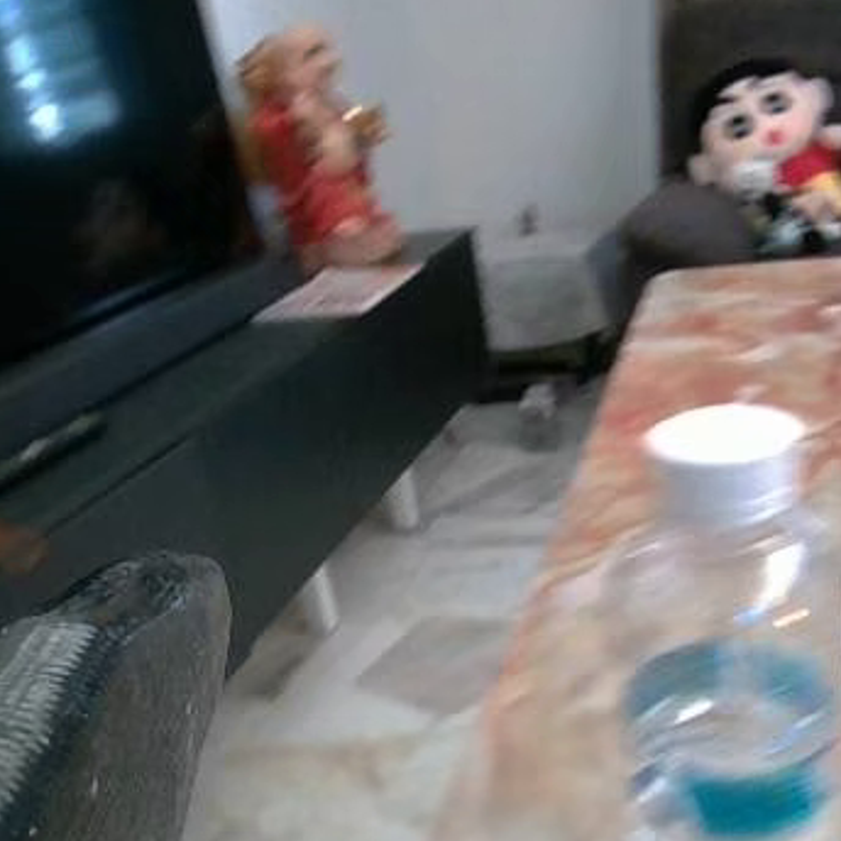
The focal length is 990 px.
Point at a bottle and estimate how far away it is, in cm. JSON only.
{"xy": [717, 605], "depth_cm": 22.4}
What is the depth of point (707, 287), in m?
0.82
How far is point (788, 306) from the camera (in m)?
0.74
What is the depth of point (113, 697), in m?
0.07
